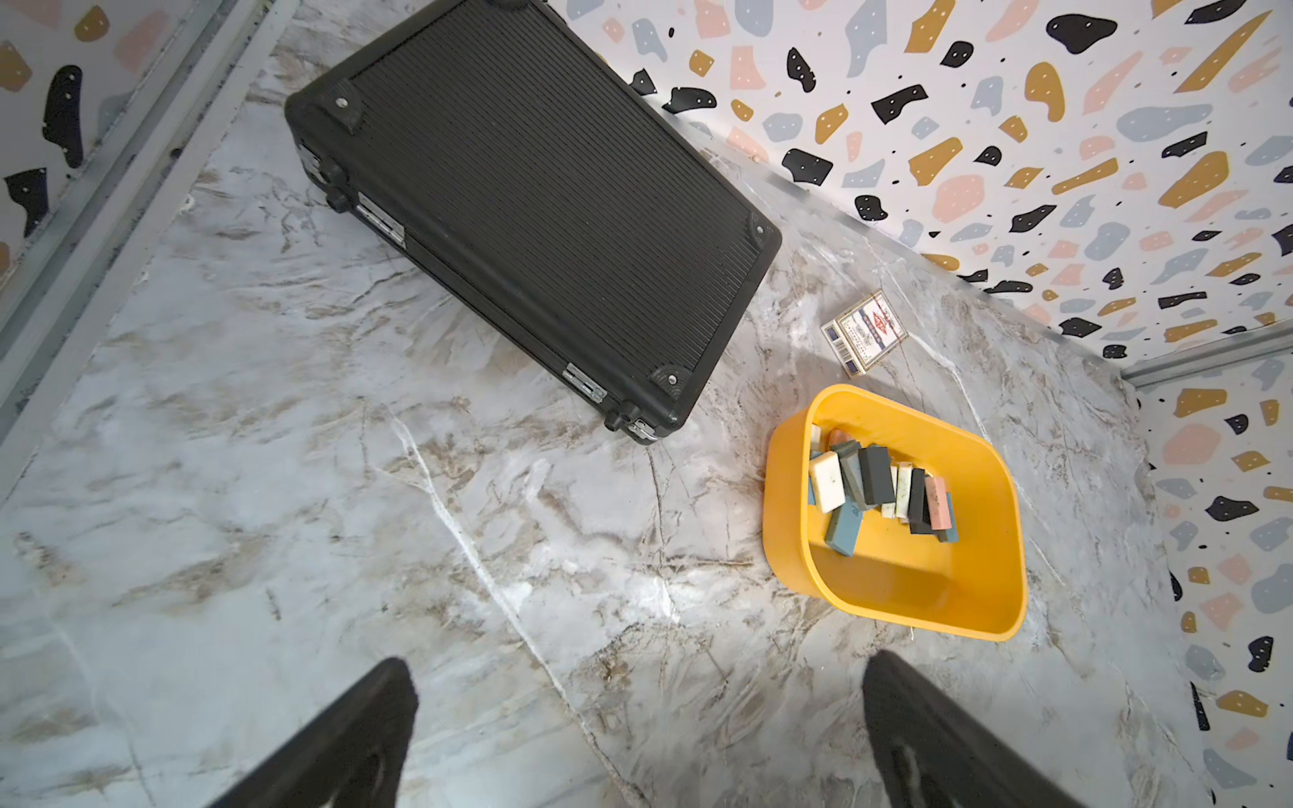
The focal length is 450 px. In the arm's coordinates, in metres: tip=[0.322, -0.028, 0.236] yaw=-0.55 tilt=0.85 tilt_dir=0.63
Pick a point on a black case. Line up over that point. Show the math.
Black case: at (473, 132)
Going straight down, the gripper lands at: (504, 605)
Offset right in the image: about -0.050 m
Offset up in the image: about 0.277 m
Image right, in the arm's axes = (cos(yaw), sin(yaw)) = (cos(-0.55), sin(-0.55)) = (0.853, -0.523)
Image up, in the arm's axes = (-sin(yaw), cos(yaw)) = (0.523, 0.853)
Move = offset right * image right + offset up * image up = -0.050 * (0.853, -0.523) + 0.277 * (0.523, 0.853) = (0.102, 0.262) m
Target = tip + move = (0.322, -0.028) + (0.102, 0.262) = (0.424, 0.234) m
Distance to move = sqrt(0.102^2 + 0.262^2) = 0.281 m
Already lined up (within 0.02 m)? 0.281 >= 0.02, so no
